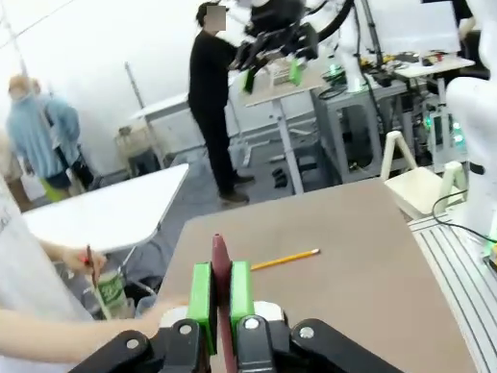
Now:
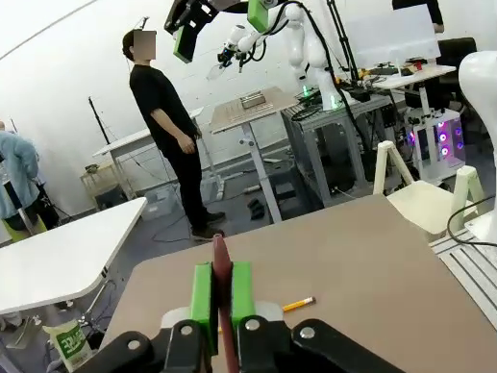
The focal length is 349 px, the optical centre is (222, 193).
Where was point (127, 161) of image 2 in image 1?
[159, 125]
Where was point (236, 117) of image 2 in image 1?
[267, 93]
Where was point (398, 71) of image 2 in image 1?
[419, 61]
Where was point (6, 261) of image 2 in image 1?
[60, 215]
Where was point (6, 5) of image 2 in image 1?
out of view
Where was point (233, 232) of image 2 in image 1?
[256, 199]
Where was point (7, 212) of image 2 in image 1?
[48, 172]
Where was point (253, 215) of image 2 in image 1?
[276, 183]
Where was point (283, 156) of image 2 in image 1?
[309, 128]
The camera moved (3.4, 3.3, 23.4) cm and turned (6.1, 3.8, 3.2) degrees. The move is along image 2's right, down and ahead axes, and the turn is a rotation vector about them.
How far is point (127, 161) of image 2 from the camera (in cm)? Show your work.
Match in image 1: (159, 125)
Lens distortion: small
Corrected for the turn = (159, 125) rotated by (-6.1, -3.8, -3.2) degrees = (133, 166)
Shift in x = 133 - 127 = 6 px, too small to triangulate
Estimated depth ≈ 426.0 cm
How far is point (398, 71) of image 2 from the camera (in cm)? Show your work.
Match in image 1: (419, 61)
Lens distortion: too large to triangulate
Estimated depth ≈ 215.3 cm
